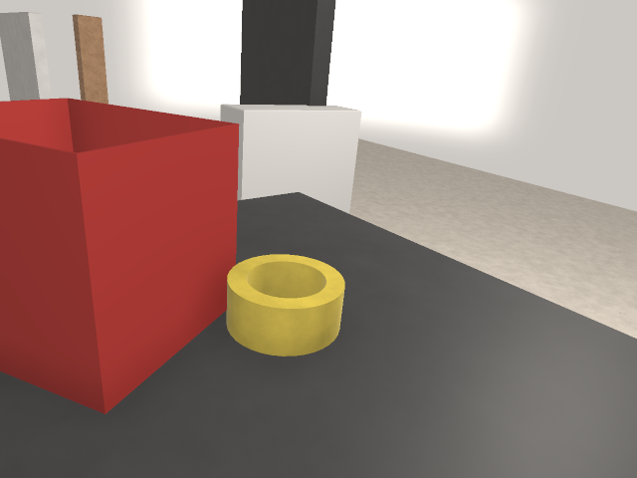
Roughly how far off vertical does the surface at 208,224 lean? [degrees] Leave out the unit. 0
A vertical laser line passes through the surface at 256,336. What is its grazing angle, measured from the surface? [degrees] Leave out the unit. 0
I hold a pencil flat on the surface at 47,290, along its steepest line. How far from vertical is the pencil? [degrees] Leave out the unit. 0
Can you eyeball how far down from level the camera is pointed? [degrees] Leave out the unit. 22
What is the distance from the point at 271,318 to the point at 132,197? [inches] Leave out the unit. 6
